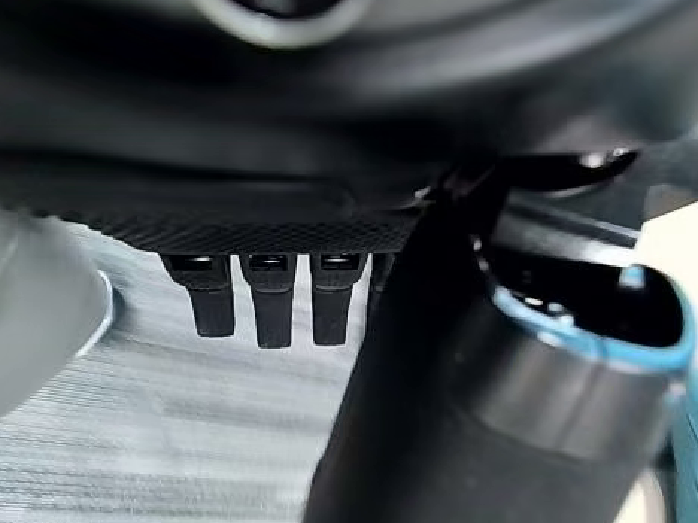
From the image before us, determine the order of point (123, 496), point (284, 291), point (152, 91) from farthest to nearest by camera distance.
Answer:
point (123, 496)
point (284, 291)
point (152, 91)

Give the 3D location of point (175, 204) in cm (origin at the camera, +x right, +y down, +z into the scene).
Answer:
(-2.4, -0.8, 6.3)

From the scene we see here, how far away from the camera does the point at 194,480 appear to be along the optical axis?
57.0 cm

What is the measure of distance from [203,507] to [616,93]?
0.663 metres

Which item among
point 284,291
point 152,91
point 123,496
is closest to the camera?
point 152,91

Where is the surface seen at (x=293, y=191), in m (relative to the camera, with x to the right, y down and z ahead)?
(-0.008, -0.009, 0.062)

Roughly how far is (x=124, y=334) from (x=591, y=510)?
583mm

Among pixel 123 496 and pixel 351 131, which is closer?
pixel 351 131

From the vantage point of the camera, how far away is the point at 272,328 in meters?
0.172

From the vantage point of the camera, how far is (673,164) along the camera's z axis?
0.210ft

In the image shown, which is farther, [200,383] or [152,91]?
[200,383]

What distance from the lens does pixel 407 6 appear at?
4.6 cm

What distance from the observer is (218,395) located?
588 mm

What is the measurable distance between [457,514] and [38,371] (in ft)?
0.449

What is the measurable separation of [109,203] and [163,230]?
0.053 ft

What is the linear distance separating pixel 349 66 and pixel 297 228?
34 millimetres

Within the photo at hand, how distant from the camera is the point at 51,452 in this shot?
510 mm

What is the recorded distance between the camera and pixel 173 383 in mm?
569

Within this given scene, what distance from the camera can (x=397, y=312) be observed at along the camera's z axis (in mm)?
66

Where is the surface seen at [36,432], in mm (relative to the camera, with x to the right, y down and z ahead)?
(-372, 204, 506)

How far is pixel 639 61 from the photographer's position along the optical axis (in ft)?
0.164

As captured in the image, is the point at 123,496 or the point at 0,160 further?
the point at 123,496

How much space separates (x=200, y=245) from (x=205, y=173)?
0.102ft
